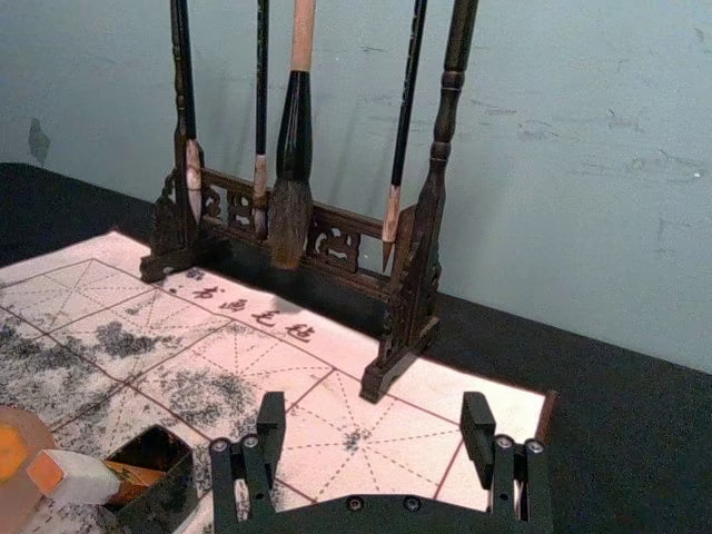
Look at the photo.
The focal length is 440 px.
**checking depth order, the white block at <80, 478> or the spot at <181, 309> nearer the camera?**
The nearer to the camera, of the white block at <80, 478> and the spot at <181, 309>, is the white block at <80, 478>.

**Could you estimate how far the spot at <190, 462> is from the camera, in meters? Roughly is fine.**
Along the camera's viewing axis, the spot at <190, 462> is 0.20m out.

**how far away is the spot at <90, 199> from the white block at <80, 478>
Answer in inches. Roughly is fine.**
The actual distance between the white block at <80, 478> and the spot at <90, 199> is close to 22in.

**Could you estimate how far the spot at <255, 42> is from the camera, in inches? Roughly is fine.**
Measured from the camera, the spot at <255, 42> is 18in away.

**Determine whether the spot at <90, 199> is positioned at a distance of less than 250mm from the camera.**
nope

